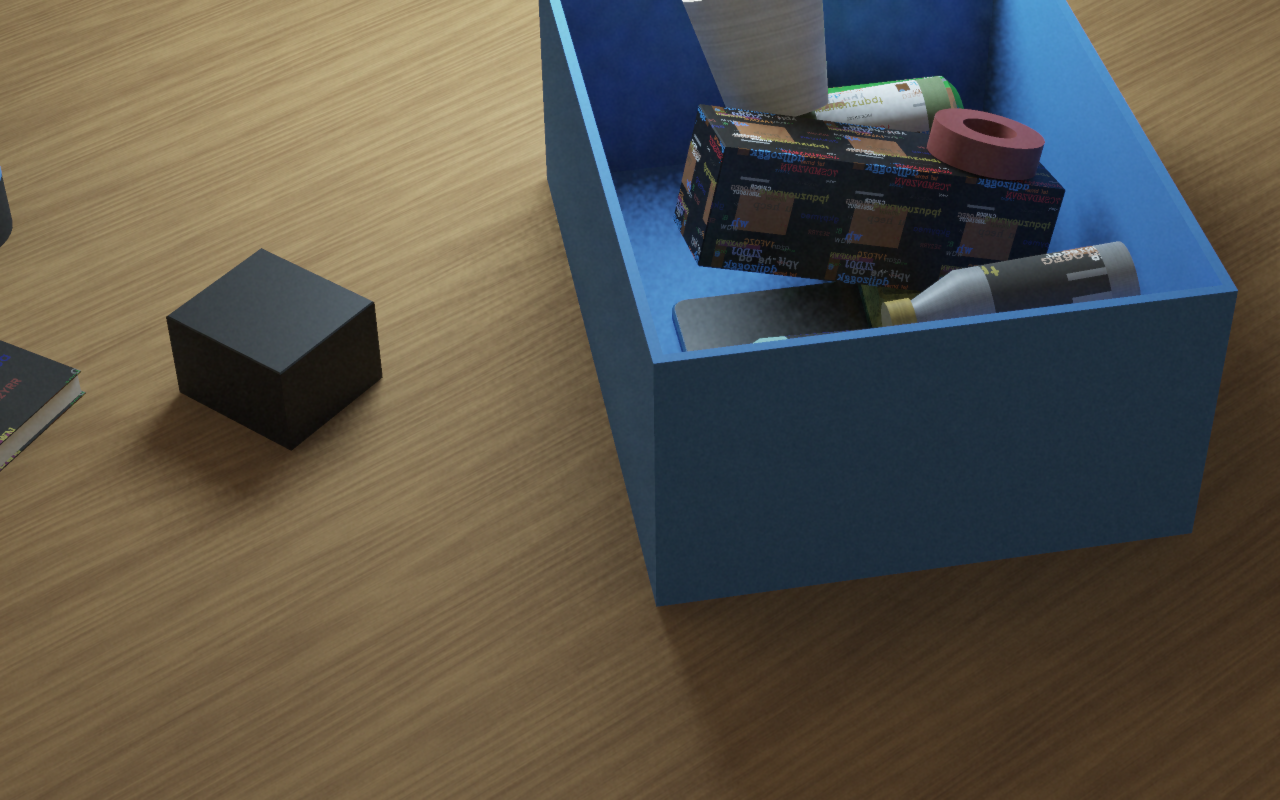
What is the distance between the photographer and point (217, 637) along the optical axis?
50.18 inches

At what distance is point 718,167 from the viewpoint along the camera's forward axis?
132.5cm

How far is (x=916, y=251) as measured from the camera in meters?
1.37

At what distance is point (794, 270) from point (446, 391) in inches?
8.76

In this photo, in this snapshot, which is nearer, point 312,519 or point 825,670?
point 825,670

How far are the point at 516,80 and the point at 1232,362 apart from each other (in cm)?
53.9

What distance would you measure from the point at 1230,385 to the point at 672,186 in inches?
15.13

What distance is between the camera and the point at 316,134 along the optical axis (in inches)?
64.08

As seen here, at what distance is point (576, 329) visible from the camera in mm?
1466

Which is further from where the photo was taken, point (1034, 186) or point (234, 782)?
point (1034, 186)

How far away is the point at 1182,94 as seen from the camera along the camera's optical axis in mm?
1650

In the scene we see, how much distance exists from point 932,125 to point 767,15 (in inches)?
4.50

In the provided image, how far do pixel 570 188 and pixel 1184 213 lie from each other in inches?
14.90

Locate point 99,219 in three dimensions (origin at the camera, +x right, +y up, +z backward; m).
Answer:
(-0.350, 0.117, -1.558)

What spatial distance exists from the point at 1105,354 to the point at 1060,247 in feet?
0.85

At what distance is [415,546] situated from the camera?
1.32 metres

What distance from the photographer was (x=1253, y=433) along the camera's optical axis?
1.39 metres

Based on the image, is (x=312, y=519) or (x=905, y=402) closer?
(x=905, y=402)

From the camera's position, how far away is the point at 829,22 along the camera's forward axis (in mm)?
1539

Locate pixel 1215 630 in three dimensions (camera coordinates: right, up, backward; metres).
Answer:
(0.304, -0.122, -1.269)

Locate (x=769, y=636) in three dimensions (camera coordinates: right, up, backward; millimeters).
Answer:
(68, -125, -1270)
